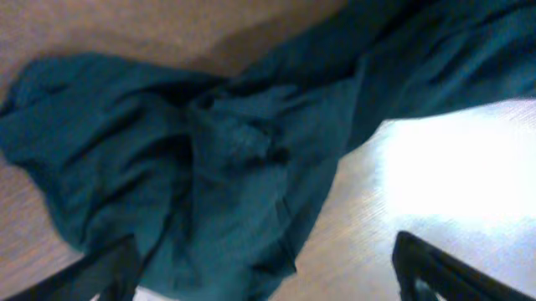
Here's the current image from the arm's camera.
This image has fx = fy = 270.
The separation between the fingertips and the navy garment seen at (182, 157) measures 10.0 centimetres.
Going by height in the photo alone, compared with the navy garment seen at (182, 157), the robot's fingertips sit lower.
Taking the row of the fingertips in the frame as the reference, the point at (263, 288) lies below it.
